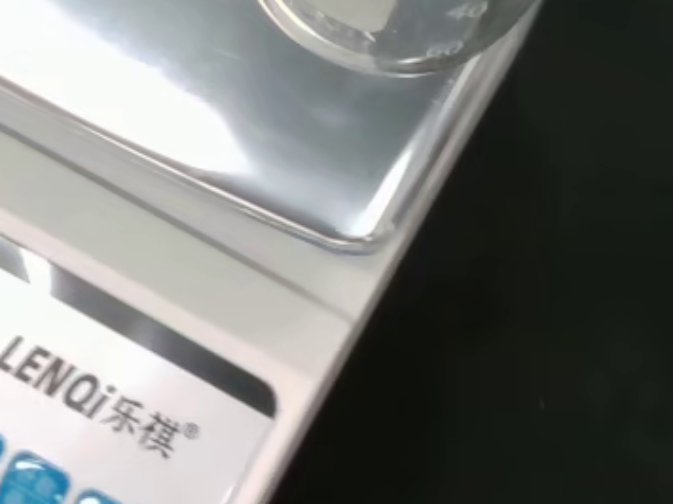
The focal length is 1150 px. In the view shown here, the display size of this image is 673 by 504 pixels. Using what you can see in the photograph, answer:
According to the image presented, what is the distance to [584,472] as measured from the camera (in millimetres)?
321

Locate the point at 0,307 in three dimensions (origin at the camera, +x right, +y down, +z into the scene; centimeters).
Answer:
(-7.3, 1.2, 25.4)

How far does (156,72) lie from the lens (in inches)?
10.41

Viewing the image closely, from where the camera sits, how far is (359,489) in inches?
12.02

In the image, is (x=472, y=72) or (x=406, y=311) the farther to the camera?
(x=406, y=311)

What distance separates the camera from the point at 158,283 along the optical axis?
25.5 centimetres

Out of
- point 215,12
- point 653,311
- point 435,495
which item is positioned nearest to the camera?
point 215,12

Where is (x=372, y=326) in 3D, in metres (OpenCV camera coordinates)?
(0.010, 0.021, 0.329)

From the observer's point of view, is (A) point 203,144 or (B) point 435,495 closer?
(A) point 203,144

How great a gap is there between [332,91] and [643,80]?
0.16 m

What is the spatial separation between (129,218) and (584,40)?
200mm

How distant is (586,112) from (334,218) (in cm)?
15.7

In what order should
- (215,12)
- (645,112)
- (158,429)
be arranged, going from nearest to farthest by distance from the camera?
(158,429), (215,12), (645,112)

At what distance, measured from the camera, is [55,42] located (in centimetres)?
26.3

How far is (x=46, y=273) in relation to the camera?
0.836ft

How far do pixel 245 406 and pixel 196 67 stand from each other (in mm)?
79

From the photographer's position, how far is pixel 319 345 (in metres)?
0.26

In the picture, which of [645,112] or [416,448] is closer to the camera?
[416,448]

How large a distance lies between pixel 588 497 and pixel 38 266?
160mm

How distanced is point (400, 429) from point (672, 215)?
0.392ft

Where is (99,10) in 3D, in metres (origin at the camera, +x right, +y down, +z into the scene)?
(-0.055, -0.057, 0.269)

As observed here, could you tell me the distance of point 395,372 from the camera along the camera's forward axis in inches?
12.73

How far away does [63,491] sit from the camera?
0.811 feet
